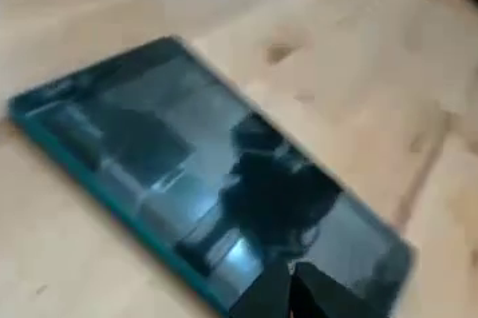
Query: How far forward is the phone located at <177, 154>, measured from the fingertips along where the gripper points?
Result: Roughly 0.122 metres.
Query: is it lined up with the phone located at <177, 154> within 0.033 metres or not
Result: No.
